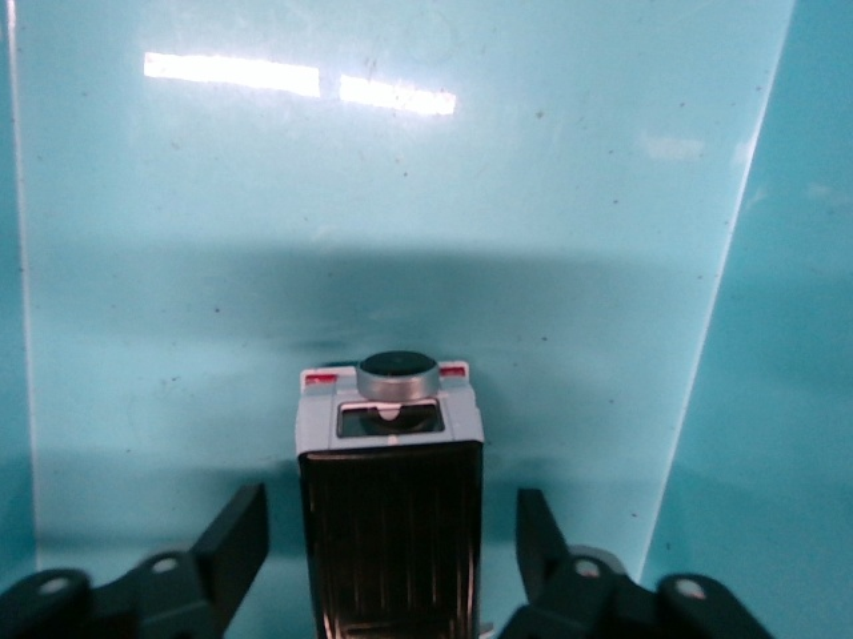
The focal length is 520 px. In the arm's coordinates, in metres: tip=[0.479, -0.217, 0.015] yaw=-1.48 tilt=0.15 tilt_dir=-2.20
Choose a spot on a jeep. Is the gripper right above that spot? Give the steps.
Jeep: pixel (387, 511)
Spot straight below the gripper: (395, 509)
Offset right in the image ≈ -0.003 m
Offset up in the image ≈ 0.022 m
Image right, in the arm's axes = (cos(yaw), sin(yaw)) = (cos(-1.48), sin(-1.48)) = (0.091, -0.996)
Image up, in the arm's axes = (-sin(yaw), cos(yaw)) = (0.996, 0.091)
Move = offset right × image right + offset up × image up = -0.003 × (0.091, -0.996) + 0.022 × (0.996, 0.091) = (0.022, 0.005) m
Goal = tip + move = (0.479, -0.217) + (0.022, 0.005) = (0.501, -0.212) m
Length of the move = √(0.022² + 0.005²) = 0.023 m
Lined up (within 0.02 m)? 0.023 ≥ 0.02, so no
